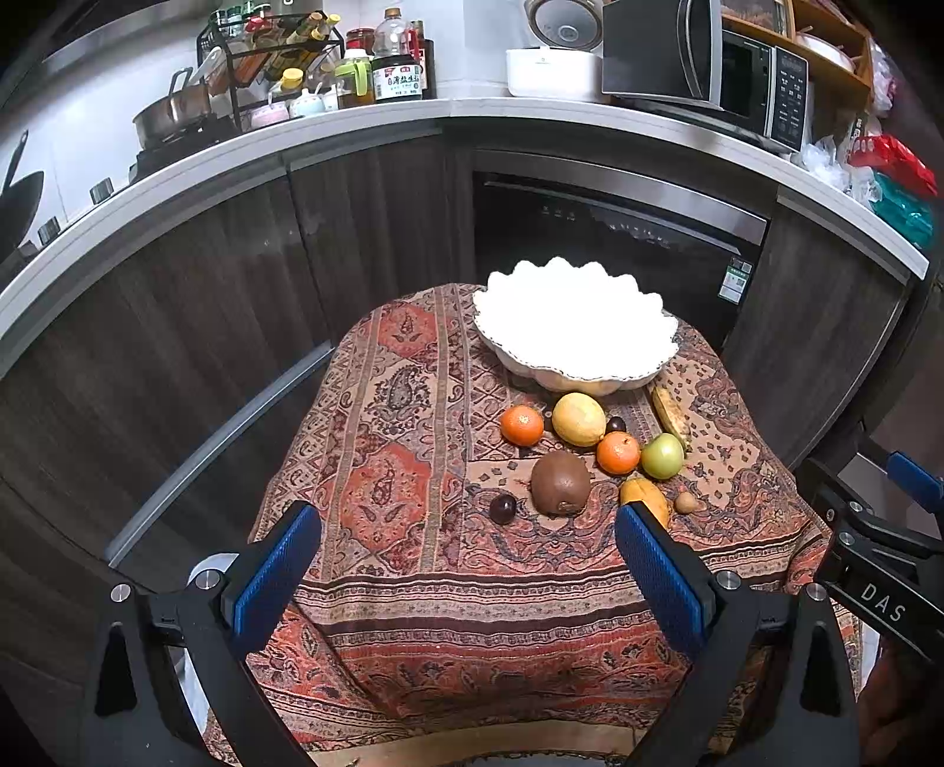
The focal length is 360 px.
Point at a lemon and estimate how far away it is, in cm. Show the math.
Location: (578, 419)
Endpoints: (554, 407), (604, 432)
Size in the image = √((604 - 554)² + (432 - 407)²) = 56 px
Actual size ≈ 6.0 cm
Distance = focal length × actual size / size in the image = 360 × 6.0 / 56 = 38.6 cm
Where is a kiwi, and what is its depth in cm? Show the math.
Location: (559, 475)
Endpoints: (530, 482), (590, 482)
Size in the image = 590 - 530 = 60 px
Actual size ≈ 5.6 cm
Distance = focal length × actual size / size in the image = 360 × 5.6 / 60 = 33.6 cm
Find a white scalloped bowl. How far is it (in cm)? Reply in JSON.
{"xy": [542, 318], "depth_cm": 53.9}
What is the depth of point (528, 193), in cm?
63.7
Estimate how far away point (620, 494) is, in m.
0.334
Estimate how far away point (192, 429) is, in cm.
43.6
